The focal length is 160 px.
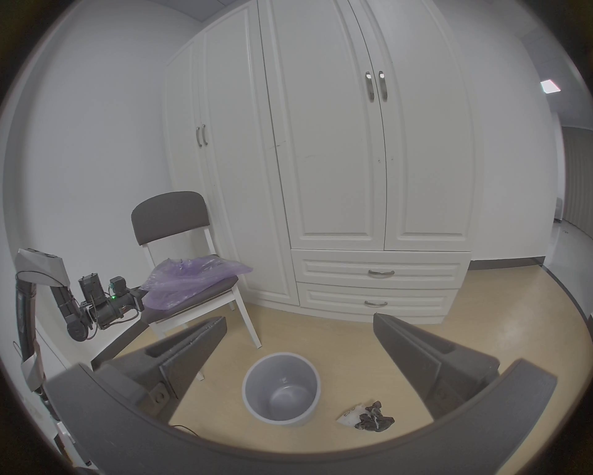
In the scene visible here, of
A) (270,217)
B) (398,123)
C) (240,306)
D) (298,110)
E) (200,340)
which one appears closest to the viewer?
(200,340)

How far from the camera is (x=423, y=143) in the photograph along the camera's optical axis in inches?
15.61

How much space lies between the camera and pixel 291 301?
0.867m

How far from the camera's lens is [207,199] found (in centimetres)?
79.7

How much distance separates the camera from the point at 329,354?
63.5 centimetres

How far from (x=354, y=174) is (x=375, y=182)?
0.077 metres

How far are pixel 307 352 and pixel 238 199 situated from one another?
31.41 inches

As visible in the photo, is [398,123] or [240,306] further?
[240,306]

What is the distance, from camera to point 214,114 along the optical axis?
590 mm

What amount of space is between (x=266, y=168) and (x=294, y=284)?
0.572 metres

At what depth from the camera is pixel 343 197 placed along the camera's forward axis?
56.8 centimetres

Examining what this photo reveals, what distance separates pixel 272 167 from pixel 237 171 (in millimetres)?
179

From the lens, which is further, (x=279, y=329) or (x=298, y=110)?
(x=279, y=329)

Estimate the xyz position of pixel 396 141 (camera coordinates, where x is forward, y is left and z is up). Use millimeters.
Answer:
(430, -333, 320)

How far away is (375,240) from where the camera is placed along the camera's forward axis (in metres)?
0.584

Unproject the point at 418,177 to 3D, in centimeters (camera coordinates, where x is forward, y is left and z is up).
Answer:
(44.8, -41.8, 20.5)

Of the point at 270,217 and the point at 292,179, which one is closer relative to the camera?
the point at 292,179

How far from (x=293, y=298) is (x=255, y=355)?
35.9 cm

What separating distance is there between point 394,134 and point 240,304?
0.843 metres

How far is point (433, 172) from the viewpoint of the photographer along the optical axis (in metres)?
0.420

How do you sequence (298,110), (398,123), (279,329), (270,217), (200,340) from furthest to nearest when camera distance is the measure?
(279,329)
(270,217)
(298,110)
(398,123)
(200,340)

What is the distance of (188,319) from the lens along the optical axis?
0.467 m

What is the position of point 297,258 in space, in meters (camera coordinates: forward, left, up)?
(0.737, -0.004, -0.097)
